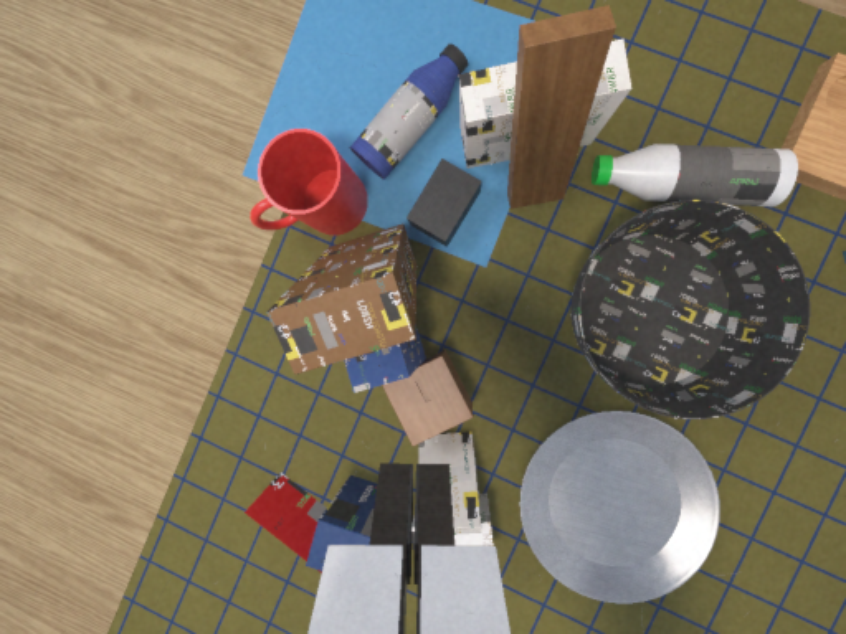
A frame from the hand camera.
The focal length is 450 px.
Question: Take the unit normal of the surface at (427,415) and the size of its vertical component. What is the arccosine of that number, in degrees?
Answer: 0

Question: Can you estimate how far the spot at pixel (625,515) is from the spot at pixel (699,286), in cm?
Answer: 26.2

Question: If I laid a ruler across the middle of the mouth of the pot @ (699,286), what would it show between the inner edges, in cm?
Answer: 19.1

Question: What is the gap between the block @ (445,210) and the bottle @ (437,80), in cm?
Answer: 3.9

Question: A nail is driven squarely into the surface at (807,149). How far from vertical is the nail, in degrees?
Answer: 0

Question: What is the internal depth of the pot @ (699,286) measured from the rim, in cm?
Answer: 9.4

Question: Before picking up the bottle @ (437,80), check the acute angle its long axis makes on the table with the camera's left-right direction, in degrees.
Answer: 49

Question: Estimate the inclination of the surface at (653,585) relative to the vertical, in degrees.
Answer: 67

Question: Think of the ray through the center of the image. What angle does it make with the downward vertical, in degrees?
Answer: 5

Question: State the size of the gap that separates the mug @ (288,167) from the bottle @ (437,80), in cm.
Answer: 1.6

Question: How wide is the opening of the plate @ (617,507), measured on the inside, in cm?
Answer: 20.3

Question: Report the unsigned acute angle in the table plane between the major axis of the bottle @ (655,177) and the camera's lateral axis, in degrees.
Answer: 4

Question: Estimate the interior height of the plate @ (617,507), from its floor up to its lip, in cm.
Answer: 1.3

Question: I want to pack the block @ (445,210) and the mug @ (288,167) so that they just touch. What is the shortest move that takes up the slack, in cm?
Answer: 5.5

